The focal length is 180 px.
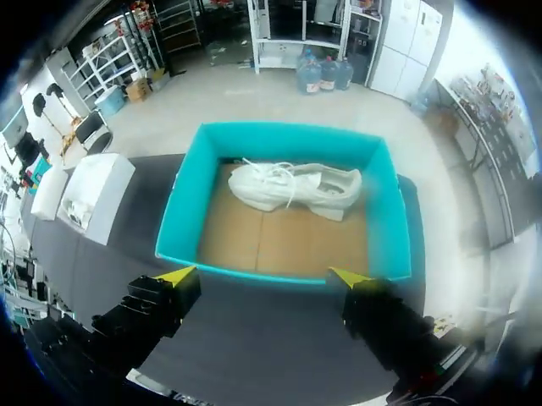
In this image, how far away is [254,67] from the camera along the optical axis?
2211mm

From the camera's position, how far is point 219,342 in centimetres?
29.8

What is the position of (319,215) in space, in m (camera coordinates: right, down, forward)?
(0.124, 0.026, 0.399)

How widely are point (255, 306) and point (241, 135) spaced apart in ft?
1.211

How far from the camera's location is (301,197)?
1.115 feet

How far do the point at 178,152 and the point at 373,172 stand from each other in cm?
164.0

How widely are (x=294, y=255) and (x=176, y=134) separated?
1.825 m

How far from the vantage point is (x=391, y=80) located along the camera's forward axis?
1.609 m

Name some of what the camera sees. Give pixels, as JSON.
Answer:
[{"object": "white box", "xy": [96, 194]}]

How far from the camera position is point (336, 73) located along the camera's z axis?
157.5cm

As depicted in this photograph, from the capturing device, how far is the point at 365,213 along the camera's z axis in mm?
389

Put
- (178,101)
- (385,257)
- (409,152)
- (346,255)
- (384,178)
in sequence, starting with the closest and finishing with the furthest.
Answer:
1. (385,257)
2. (384,178)
3. (346,255)
4. (409,152)
5. (178,101)

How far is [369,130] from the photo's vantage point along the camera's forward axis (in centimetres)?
150.7

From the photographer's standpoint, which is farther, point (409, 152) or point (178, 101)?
point (178, 101)

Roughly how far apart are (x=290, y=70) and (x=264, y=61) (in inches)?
16.81

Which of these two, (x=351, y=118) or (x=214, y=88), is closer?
(x=351, y=118)

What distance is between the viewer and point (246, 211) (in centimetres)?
41.3

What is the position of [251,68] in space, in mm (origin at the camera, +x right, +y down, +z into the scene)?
(-229, -2139, 2210)
